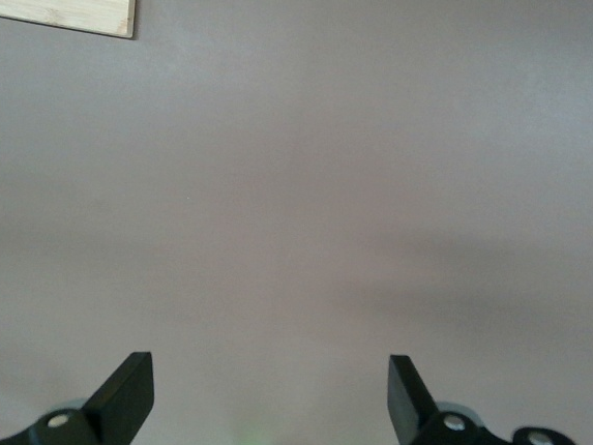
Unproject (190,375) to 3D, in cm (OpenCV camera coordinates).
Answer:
(-17.2, 24.9, 65.6)

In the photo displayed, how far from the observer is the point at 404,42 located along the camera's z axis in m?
0.515

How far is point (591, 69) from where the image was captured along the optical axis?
51.0cm

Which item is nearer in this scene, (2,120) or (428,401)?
(428,401)

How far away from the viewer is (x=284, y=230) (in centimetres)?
58.7

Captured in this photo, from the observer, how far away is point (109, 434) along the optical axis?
120mm

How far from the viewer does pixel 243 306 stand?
62.0 centimetres

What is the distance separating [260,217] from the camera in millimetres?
584

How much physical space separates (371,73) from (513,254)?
12.99 inches

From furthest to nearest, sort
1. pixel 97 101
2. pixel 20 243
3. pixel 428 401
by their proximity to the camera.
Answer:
pixel 20 243 > pixel 97 101 > pixel 428 401

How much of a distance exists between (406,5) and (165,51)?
12.70 inches

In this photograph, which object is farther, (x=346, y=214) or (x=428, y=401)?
(x=346, y=214)

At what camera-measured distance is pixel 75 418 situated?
0.109 metres

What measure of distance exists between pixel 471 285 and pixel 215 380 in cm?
42.9

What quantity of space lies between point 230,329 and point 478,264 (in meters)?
0.389

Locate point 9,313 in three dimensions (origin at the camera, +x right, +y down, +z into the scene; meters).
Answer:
(-0.460, 0.146, 0.646)

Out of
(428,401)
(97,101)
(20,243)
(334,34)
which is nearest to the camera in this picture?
(428,401)

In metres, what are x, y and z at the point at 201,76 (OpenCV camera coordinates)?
(-0.129, -0.199, 0.540)

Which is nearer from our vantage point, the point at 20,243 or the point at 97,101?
the point at 97,101

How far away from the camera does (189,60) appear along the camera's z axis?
536mm

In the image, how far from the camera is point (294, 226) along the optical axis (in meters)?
0.584

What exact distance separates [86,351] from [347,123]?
0.549 metres

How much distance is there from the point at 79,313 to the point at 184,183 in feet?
0.915
